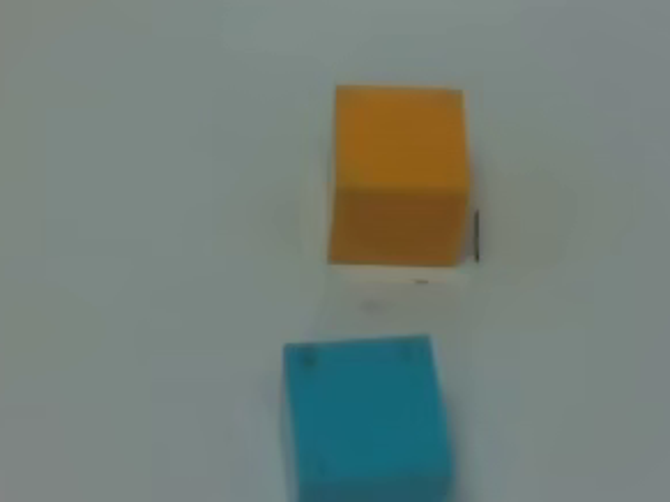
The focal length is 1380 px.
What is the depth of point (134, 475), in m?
0.39
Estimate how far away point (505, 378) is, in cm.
41.2
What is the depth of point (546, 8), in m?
0.51
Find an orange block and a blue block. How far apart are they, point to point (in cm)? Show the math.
Orange block: pixel (399, 208), depth ≈ 41.3 cm
Blue block: pixel (362, 401), depth ≈ 36.4 cm
Gap across the image ≈ 5.3 cm
Depth gap = 41.3 - 36.4 = 4.9 cm
Distance = √(gap across the image² + depth gap²) = √(5.3² + 4.9²) = 7.2 cm
